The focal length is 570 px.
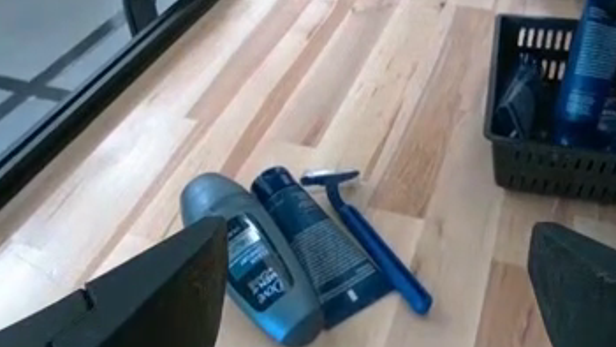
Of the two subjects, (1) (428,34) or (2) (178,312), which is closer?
(2) (178,312)

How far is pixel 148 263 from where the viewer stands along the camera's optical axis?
3.41 inches

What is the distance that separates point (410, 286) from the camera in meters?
0.31

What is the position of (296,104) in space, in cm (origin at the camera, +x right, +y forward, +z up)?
(-0.9, 45.8, 5.5)

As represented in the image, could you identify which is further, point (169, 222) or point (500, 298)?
point (169, 222)

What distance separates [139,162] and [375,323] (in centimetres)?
21.3

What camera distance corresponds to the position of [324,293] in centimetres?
31.6

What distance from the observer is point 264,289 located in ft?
0.98

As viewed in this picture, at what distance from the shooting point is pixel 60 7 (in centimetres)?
263.4

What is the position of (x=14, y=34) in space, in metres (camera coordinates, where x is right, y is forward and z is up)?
(-1.258, 2.467, 0.598)

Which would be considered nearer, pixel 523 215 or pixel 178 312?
pixel 178 312

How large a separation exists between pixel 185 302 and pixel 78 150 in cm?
38.6

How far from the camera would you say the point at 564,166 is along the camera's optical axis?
13.03 inches

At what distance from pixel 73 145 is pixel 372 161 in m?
0.23

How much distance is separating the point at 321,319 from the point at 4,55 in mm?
2449

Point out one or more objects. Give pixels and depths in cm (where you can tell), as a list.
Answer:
- dark blue packet (308, 249): 32.6 cm
- small dark bottle (236, 258)
- basket (518, 164): 34.2 cm
- blue razor (372, 243): 33.6 cm

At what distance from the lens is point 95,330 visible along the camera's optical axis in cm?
6.7

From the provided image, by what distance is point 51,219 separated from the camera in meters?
0.38
